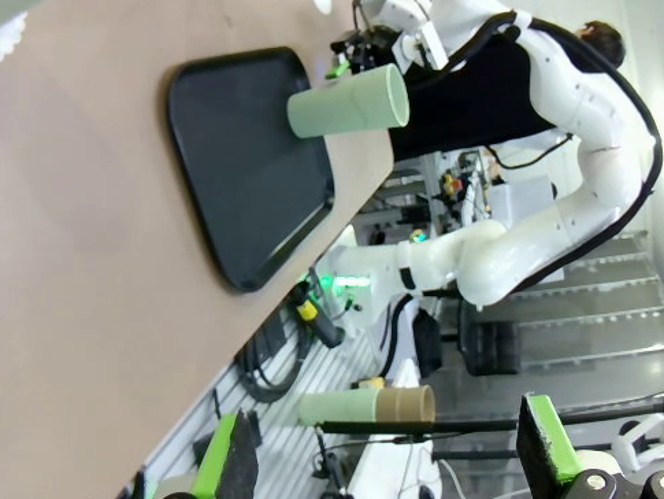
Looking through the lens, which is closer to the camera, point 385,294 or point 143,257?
point 143,257

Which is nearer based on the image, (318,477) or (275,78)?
(275,78)

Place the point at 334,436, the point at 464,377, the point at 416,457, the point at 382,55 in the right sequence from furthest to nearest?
the point at 464,377
the point at 416,457
the point at 334,436
the point at 382,55

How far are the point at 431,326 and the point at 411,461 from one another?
1.532m

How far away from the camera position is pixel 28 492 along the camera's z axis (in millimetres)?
279

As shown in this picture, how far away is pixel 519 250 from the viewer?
893mm

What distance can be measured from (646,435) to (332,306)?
100.3 cm

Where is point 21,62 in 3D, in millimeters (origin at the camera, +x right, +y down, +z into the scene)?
(-241, -141, 312)

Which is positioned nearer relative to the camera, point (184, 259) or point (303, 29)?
point (184, 259)

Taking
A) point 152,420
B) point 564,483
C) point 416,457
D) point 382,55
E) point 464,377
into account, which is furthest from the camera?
point 464,377

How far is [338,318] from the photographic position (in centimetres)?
105.5

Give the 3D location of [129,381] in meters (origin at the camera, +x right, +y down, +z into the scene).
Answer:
(-0.173, 0.112, 0.392)

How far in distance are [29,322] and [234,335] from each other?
257mm

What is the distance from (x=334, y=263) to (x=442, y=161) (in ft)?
4.995

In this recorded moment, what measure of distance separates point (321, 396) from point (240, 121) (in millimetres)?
555

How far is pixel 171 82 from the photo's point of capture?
461 mm

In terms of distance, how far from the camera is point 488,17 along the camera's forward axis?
2.501 ft

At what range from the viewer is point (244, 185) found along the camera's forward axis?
58.7cm

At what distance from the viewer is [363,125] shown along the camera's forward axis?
2.199ft

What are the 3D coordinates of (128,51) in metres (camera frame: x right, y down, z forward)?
(-0.195, -0.185, 0.420)

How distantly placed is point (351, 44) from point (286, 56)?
99mm

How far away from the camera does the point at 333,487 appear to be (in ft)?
3.130

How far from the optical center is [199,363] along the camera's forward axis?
1.564 feet
